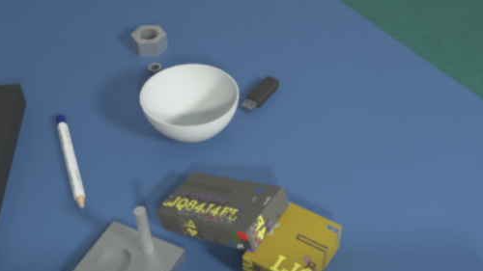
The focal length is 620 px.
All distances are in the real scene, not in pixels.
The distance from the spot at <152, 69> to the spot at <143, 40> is 0.040 m.
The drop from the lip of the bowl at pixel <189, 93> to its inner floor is 0.040 m.
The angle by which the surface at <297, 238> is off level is 0°.
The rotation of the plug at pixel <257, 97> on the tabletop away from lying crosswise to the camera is 56°.
